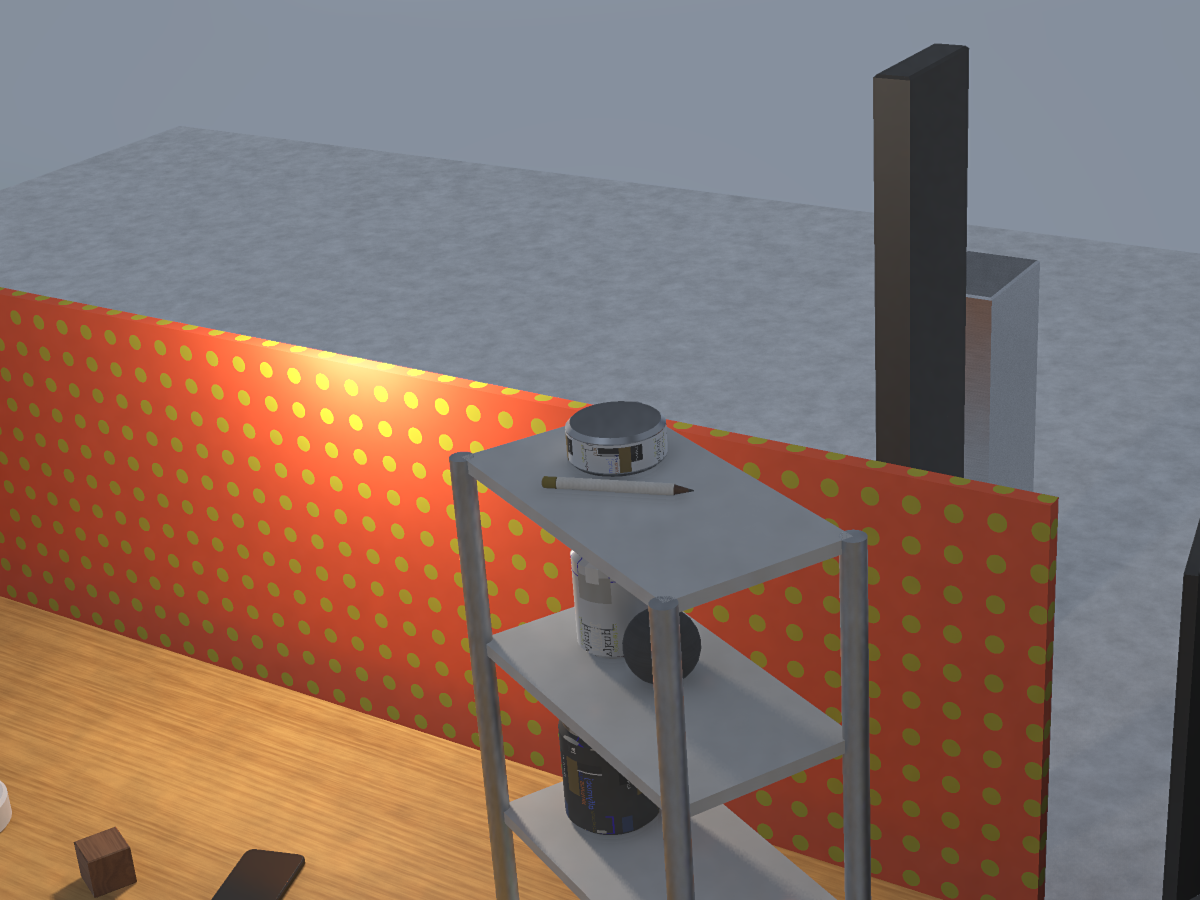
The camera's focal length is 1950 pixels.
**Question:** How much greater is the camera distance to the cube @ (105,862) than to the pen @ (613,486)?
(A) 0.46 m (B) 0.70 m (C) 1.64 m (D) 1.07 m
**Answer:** (A) 0.46 m

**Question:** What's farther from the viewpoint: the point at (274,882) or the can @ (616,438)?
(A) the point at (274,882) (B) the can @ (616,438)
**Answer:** (A) the point at (274,882)

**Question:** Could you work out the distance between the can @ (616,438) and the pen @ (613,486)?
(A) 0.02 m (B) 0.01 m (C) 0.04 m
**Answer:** (C) 0.04 m

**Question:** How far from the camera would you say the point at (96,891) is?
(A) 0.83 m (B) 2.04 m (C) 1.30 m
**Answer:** (B) 2.04 m

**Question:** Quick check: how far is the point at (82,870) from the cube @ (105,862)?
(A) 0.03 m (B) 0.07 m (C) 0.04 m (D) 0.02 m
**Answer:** (C) 0.04 m

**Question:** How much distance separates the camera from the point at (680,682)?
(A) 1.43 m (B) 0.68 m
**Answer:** (A) 1.43 m

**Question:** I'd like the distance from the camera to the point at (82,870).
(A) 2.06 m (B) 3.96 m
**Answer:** (A) 2.06 m

